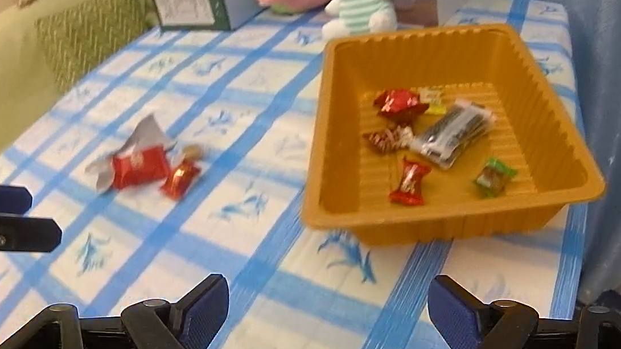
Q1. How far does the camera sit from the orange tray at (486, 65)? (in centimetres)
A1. approx. 45.6 centimetres

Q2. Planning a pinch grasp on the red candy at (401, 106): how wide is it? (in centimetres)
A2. approx. 4.3 centimetres

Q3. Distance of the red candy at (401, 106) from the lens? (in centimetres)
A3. approx. 41.0 centimetres

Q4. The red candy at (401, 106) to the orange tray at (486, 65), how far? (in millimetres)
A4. approx. 135 millimetres

